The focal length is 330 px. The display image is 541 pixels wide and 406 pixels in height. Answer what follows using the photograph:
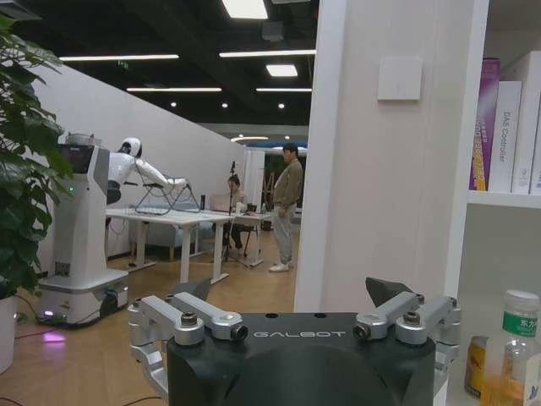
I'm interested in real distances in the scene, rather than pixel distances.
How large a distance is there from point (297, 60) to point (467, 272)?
21.329 feet

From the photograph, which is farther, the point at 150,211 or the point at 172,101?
the point at 172,101

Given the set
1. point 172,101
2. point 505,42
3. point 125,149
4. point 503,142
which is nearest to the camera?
point 503,142

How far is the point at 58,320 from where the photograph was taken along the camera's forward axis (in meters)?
2.20

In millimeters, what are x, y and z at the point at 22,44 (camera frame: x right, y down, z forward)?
(-1224, -800, 1642)

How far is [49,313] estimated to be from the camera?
2224 mm

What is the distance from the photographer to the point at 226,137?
6.69 metres

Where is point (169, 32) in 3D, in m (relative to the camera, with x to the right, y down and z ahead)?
(-1.616, -2.787, 5.307)

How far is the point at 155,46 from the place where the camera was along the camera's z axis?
6.11 m

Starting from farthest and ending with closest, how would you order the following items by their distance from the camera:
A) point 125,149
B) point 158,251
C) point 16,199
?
point 158,251 → point 125,149 → point 16,199

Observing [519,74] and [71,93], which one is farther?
[71,93]

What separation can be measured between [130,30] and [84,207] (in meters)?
5.15

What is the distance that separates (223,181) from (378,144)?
588.2 centimetres

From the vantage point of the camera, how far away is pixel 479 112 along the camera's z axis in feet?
1.67

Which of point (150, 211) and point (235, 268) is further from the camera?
point (235, 268)

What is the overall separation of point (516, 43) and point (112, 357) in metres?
2.26

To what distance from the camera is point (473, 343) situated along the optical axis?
0.57m

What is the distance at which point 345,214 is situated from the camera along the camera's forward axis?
2.462ft

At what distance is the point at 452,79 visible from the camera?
553 mm

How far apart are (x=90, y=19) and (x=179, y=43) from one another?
1.66 metres

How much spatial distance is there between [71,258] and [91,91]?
2243 mm

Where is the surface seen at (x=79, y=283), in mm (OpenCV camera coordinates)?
(-1292, 522, 2236)

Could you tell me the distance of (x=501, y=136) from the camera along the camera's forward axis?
501 mm
